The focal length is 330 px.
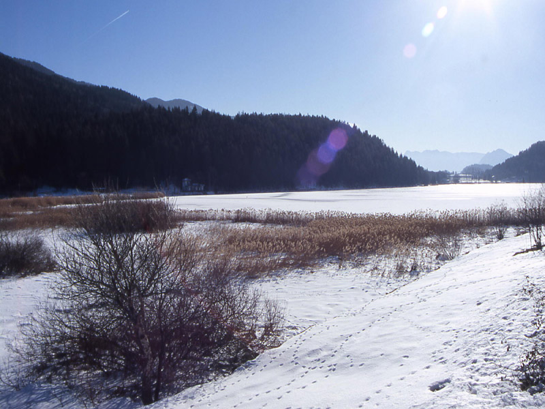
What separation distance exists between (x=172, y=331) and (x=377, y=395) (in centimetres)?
354

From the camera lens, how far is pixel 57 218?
21766mm

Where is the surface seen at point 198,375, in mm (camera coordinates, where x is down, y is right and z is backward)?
(2803, -1214, -5363)

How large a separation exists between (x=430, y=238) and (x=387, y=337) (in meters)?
13.0

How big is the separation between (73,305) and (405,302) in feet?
24.0

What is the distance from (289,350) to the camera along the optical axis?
5.46 meters

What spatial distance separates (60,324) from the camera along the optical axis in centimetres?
600

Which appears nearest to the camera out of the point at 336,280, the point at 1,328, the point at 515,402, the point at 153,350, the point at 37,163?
the point at 515,402

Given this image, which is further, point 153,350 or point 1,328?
point 1,328

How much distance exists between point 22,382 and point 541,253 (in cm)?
1095

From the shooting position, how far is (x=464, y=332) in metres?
4.20

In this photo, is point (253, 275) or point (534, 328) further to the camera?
point (253, 275)

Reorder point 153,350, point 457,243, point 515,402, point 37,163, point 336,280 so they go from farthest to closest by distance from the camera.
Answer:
point 37,163 → point 457,243 → point 336,280 → point 153,350 → point 515,402

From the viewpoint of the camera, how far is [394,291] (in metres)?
8.68

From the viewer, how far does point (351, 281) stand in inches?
406

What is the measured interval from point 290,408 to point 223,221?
69.7 ft

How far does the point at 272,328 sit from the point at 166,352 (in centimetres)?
212

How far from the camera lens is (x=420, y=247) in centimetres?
1484

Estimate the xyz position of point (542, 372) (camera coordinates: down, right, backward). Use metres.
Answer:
(1.42, 2.28, -2.76)

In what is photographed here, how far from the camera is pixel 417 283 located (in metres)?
8.91

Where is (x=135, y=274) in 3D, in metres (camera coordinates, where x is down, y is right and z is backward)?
(1.10, -2.16, -5.14)

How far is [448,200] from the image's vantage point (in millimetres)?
42281

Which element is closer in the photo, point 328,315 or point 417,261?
point 328,315
